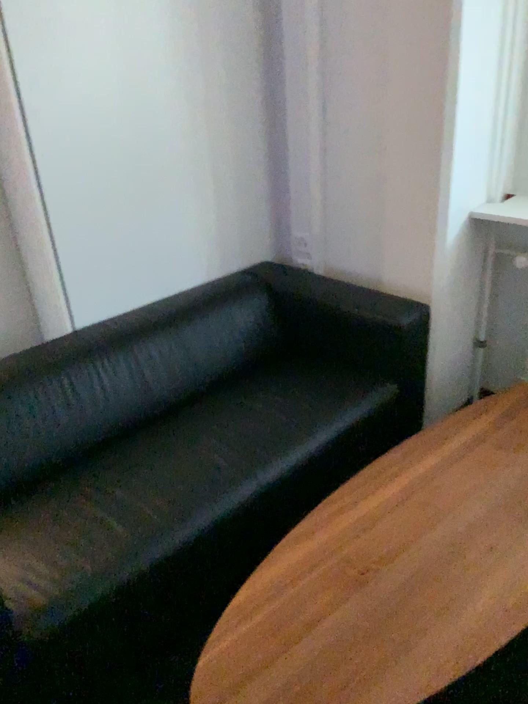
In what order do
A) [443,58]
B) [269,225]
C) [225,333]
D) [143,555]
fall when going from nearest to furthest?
[143,555] → [443,58] → [225,333] → [269,225]

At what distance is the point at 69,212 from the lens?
6.42 ft

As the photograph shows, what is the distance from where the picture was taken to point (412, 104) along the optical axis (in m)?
2.02

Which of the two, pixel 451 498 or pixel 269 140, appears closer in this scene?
pixel 451 498

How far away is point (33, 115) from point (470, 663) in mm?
1830

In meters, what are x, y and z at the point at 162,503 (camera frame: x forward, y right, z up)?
(1.59, -0.27, -0.43)

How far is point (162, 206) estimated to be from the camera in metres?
2.20

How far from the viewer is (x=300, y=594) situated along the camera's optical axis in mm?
1325

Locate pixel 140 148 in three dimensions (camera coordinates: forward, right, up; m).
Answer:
(2.07, -0.43, 0.69)

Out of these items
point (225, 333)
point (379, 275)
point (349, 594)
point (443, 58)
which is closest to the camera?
point (349, 594)

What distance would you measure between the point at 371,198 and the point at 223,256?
652mm

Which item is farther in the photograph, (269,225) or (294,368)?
(269,225)

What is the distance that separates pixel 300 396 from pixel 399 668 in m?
1.01

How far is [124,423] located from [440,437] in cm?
102

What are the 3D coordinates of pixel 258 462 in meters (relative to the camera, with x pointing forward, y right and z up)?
(1.74, -0.01, -0.35)

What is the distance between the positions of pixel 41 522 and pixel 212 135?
151 cm

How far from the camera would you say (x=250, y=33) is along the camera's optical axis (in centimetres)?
226

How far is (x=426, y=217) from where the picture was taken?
6.97ft

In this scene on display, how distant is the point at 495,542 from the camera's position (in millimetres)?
1427

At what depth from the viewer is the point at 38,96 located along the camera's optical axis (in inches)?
70.2

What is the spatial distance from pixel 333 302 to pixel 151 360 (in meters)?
0.72

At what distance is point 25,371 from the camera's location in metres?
1.83
